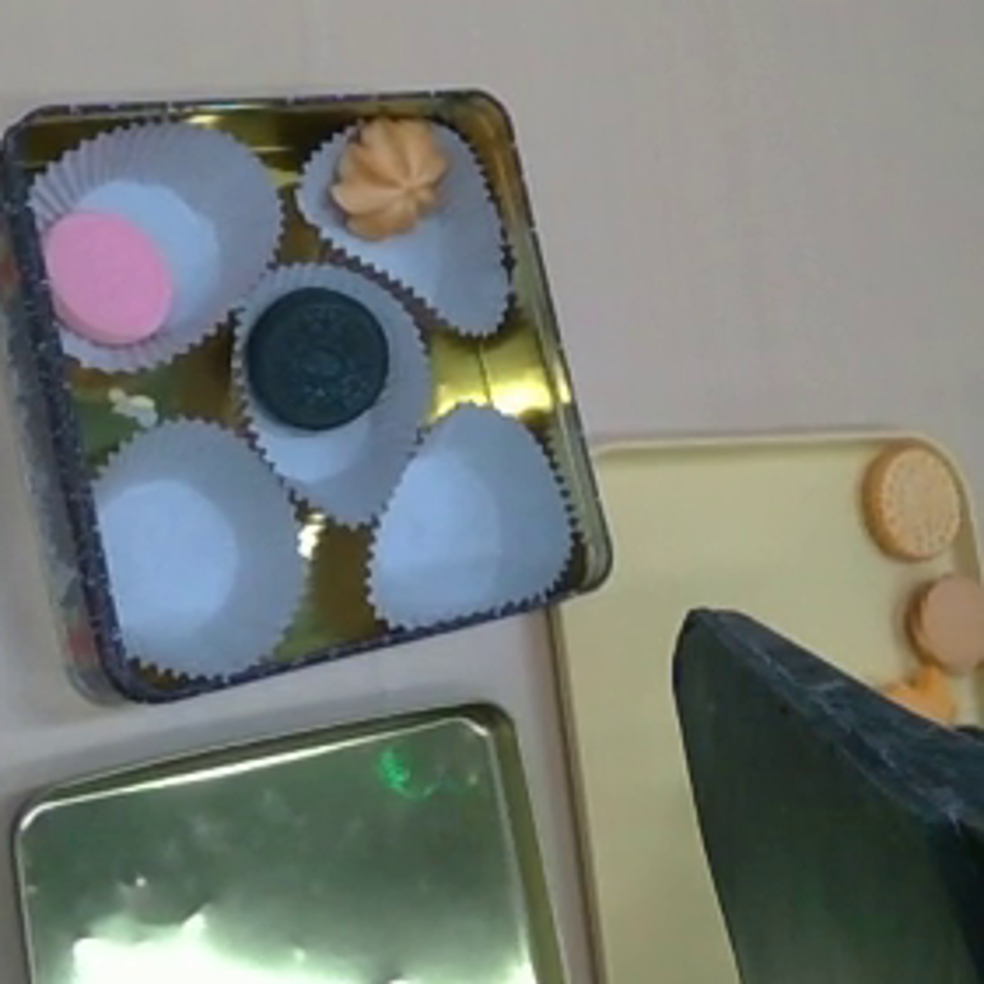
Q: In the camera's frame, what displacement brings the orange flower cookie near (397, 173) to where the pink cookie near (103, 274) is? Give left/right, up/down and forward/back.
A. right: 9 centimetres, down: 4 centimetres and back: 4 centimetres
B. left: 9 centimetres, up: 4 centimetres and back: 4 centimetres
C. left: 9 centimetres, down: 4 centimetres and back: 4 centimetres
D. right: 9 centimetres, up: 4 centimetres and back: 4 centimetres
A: C
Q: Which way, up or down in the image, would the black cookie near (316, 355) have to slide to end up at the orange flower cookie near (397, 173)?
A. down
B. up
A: B
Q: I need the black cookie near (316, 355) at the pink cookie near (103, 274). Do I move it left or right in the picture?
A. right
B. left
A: B
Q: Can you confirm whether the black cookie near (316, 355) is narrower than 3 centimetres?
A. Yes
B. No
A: B
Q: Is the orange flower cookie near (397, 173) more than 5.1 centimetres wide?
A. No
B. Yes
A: A
